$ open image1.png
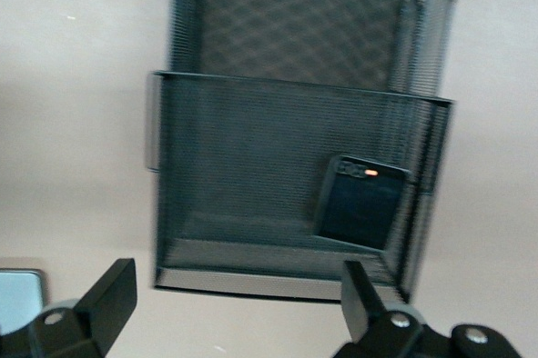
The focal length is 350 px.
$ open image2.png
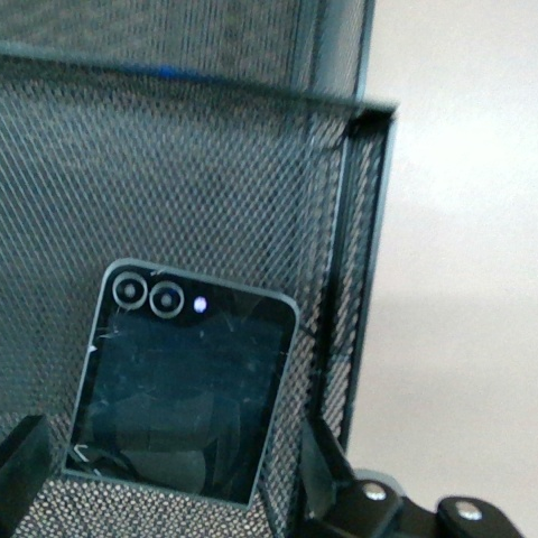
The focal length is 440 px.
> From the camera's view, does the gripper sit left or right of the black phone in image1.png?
left
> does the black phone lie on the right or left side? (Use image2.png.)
left
